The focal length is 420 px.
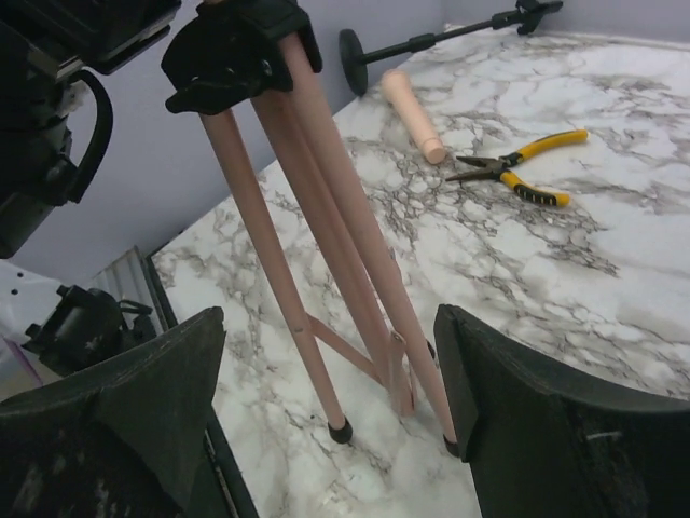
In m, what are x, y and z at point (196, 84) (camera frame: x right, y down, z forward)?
(-0.058, -0.068, 0.160)

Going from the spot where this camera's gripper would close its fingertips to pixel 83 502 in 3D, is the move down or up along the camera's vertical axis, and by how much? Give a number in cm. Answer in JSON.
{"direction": "down", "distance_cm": 2.2}

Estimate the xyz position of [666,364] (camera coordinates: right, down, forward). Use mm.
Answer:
(240, 77, 315)

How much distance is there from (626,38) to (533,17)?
141 millimetres

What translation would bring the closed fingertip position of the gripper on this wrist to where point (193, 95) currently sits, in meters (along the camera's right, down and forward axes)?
(-0.054, -0.084, 0.013)

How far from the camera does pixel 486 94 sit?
620 mm

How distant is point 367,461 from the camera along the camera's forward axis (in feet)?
1.181

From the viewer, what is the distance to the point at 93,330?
44.0cm

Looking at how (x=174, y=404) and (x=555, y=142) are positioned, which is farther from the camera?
(x=555, y=142)

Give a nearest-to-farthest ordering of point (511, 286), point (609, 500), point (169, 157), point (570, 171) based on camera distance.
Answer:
point (609, 500) → point (511, 286) → point (570, 171) → point (169, 157)

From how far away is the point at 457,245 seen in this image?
46.7cm

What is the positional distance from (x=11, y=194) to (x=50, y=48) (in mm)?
129

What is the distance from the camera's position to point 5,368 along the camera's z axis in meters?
0.641

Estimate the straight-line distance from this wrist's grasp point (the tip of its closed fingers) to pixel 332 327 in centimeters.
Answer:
32.0

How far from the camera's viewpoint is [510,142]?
0.535 m

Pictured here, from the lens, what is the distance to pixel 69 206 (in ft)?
2.166

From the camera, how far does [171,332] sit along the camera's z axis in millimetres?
119

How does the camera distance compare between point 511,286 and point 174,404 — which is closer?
point 174,404

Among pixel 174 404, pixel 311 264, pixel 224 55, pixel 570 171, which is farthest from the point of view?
pixel 311 264

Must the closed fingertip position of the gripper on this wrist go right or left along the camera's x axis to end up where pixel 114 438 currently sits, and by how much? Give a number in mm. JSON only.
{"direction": "left", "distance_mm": 40}

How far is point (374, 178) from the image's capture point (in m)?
0.601

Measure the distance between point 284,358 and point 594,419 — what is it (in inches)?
16.81

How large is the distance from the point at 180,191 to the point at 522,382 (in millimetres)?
748

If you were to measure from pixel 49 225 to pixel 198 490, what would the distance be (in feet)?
1.637

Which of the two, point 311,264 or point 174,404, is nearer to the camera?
point 174,404

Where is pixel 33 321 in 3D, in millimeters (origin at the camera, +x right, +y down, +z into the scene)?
(-306, 57, 407)
